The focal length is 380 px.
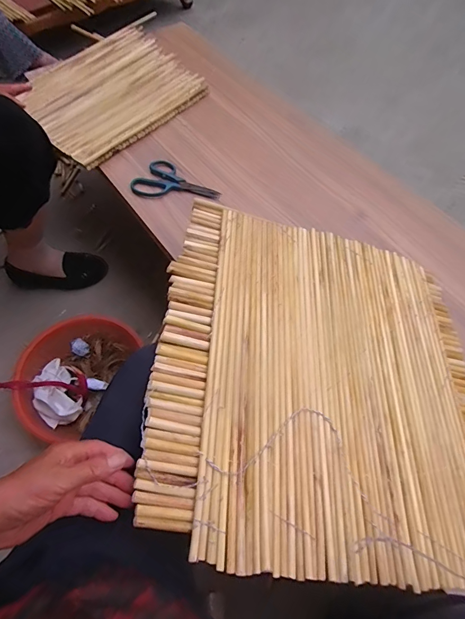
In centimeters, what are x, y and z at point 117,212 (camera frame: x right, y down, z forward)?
(-32.1, -26.9, 105.3)

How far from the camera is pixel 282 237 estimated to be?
1.883ft

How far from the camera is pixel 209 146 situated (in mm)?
845

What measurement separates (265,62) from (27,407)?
135.1 centimetres

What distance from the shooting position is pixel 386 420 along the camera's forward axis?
1.555 feet

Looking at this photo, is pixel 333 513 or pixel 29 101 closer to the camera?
pixel 333 513

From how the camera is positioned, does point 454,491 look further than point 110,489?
Yes

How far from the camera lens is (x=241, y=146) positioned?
0.845m

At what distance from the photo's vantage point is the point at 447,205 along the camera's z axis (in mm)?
1021

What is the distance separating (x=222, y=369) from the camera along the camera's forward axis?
1.454ft

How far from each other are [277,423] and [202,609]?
256mm

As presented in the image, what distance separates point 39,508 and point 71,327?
558 millimetres

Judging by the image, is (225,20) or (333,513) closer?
(333,513)

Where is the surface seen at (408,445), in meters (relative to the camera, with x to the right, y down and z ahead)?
(0.216, 0.168, 0.465)

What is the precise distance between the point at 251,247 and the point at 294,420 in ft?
0.815

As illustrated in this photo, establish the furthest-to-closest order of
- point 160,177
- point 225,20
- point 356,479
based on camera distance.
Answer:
point 225,20
point 160,177
point 356,479

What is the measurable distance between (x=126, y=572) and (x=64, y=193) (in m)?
1.051

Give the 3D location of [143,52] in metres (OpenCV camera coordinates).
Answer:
(-0.222, -0.645, 0.947)

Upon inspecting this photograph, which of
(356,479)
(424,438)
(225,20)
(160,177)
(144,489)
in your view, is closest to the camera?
(144,489)

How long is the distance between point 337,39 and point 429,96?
1.435 feet

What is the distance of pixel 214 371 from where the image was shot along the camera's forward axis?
44.0 cm

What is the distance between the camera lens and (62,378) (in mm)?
784

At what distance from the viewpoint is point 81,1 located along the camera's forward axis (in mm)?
1245
